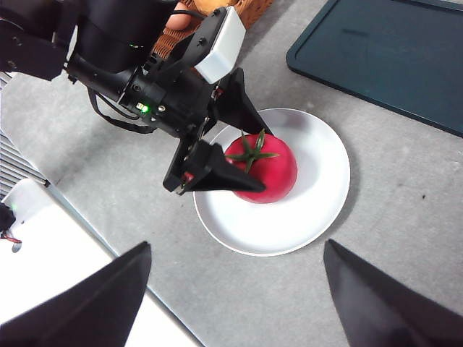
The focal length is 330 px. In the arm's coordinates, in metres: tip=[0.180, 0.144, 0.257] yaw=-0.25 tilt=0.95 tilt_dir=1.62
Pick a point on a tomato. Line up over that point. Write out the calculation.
Tomato: at (262, 153)
Going straight down, the gripper lands at: (326, 317)
Gap right in the picture ~ -0.033 m
Gap up in the picture ~ 0.145 m
Picture right, in the arm's axes = (cos(yaw), sin(yaw)) = (cos(-0.25), sin(-0.25)) = (0.969, -0.247)
Picture up, in the arm's axes = (-sin(yaw), cos(yaw)) = (0.247, 0.969)
Move = gap right * picture right + gap up * picture up = -0.033 * (0.969, -0.247) + 0.145 * (0.247, 0.969) = (0.004, 0.149) m
Goal = tip + move = (0.180, 0.144) + (0.004, 0.149) = (0.184, 0.293) m
Distance to move = sqrt(0.004**2 + 0.149**2) = 0.149 m
Lined up to begin with (within 0.02 m)? 0.149 >= 0.02, so no
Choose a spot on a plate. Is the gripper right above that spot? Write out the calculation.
Plate: at (277, 228)
Going straight down, the gripper lands at: (326, 317)
Gap right in the picture ~ -0.040 m
Gap up in the picture ~ 0.091 m
Picture right, in the arm's axes = (cos(yaw), sin(yaw)) = (cos(-0.25), sin(-0.25)) = (0.969, -0.247)
Picture up, in the arm's axes = (-sin(yaw), cos(yaw)) = (0.247, 0.969)
Move = gap right * picture right + gap up * picture up = -0.040 * (0.969, -0.247) + 0.091 * (0.247, 0.969) = (-0.016, 0.098) m
Goal = tip + move = (0.180, 0.144) + (-0.016, 0.098) = (0.164, 0.242) m
Distance to move = sqrt((-0.016)**2 + 0.098**2) = 0.099 m
Lined up (within 0.02 m)? 0.099 >= 0.02, so no
